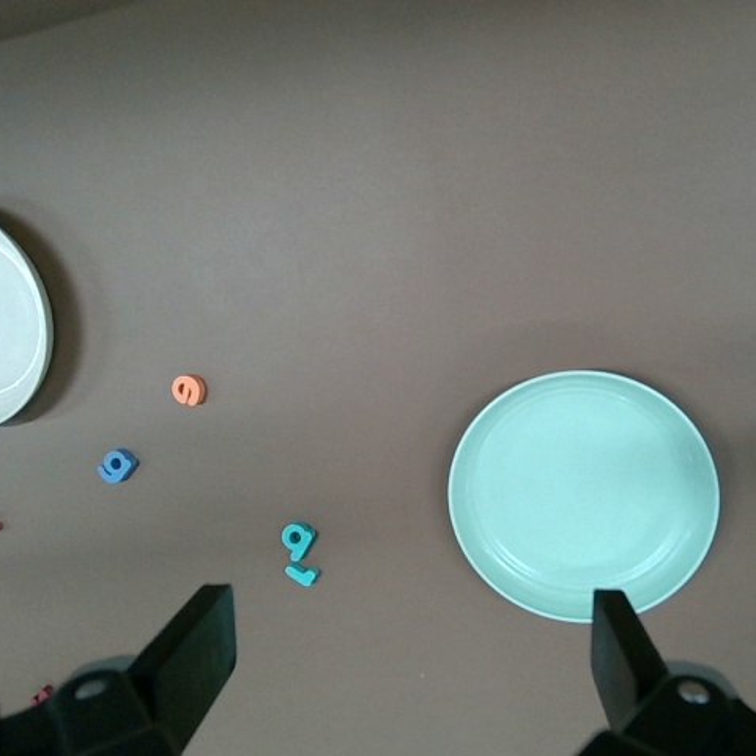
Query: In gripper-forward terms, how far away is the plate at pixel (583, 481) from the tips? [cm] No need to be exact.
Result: About 30 centimetres, forward only.
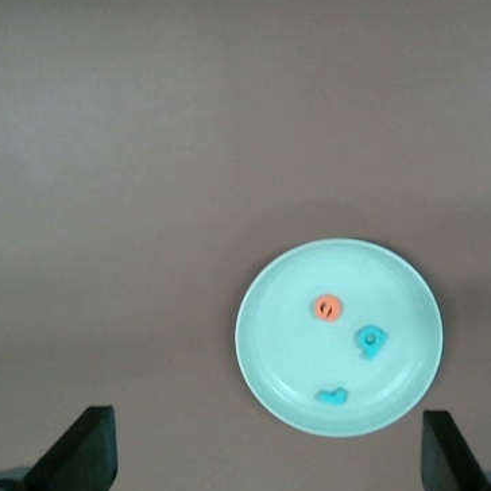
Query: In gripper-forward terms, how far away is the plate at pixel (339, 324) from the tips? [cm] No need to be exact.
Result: About 35 centimetres, forward only.
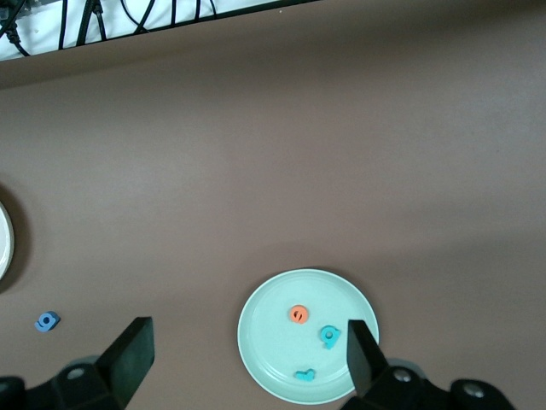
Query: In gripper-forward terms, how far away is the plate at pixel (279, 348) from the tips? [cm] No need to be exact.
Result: About 30 centimetres, forward only.
